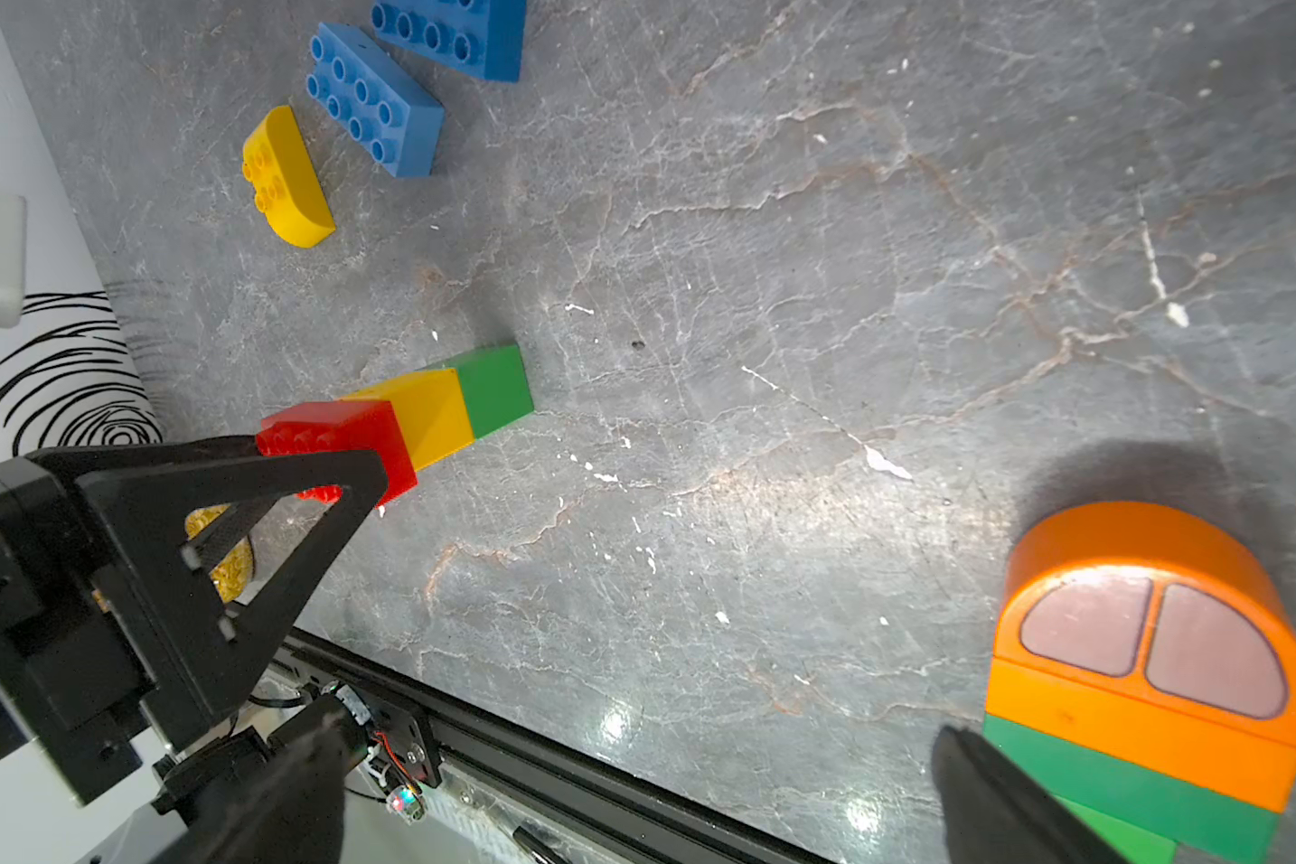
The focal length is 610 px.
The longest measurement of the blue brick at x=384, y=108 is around 7.1 centimetres.
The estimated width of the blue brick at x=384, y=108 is 3.5 centimetres.
